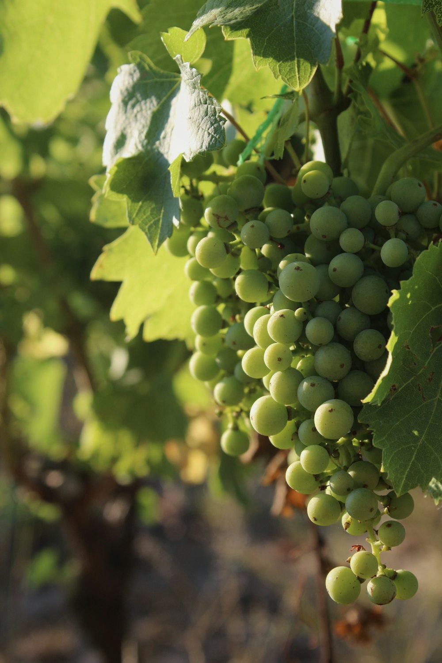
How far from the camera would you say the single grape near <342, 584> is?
12.5 inches
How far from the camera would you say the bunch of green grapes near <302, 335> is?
13.1 inches
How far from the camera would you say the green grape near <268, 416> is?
13.0 inches
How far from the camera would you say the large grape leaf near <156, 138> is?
14.6 inches
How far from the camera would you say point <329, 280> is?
13.3 inches
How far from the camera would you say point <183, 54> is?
14.1 inches
